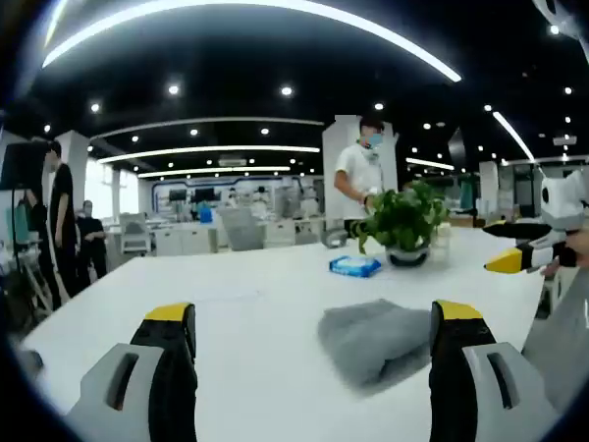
In the comparison between the spot at (x=275, y=176) and the spot at (x=307, y=362), the closer to the camera is the spot at (x=307, y=362).
Relative to the camera, the spot at (x=389, y=73) sits at a depth of 249cm.
In this photo, of the spot at (x=204, y=173) and the spot at (x=379, y=69), the more distant one is the spot at (x=204, y=173).
